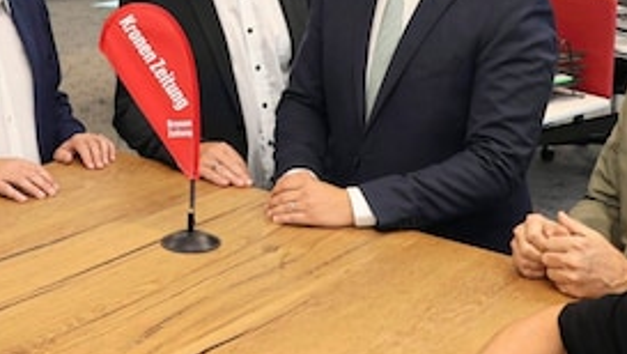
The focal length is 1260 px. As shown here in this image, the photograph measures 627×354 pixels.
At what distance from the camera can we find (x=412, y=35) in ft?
8.08

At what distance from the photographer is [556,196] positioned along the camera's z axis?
570 centimetres

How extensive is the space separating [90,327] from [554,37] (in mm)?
1165

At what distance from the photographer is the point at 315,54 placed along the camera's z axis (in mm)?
2662

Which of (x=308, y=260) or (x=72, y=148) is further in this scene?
(x=72, y=148)

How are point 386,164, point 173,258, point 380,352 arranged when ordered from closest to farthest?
point 380,352 < point 173,258 < point 386,164

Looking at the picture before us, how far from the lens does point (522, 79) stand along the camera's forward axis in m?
2.43

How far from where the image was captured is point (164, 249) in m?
2.19

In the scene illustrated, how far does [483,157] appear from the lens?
242 cm

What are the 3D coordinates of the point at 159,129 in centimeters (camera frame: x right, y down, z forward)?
(-29, -9, 232)

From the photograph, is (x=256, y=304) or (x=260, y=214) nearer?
(x=256, y=304)

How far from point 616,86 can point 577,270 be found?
3352 millimetres

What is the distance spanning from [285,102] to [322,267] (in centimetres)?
67

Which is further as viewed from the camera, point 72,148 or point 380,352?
point 72,148

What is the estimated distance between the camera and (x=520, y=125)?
7.94 feet

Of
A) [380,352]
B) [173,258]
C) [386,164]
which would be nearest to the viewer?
[380,352]

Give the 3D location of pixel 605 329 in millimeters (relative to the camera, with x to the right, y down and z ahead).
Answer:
(385, 202, 1702)

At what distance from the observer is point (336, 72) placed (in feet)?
8.51

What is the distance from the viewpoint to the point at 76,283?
2.02m

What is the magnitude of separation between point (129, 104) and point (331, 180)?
0.60 meters

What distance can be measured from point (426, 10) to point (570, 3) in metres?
2.32

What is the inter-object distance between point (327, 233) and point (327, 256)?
12 centimetres

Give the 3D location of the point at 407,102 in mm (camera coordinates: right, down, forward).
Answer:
(184, -147, 2490)
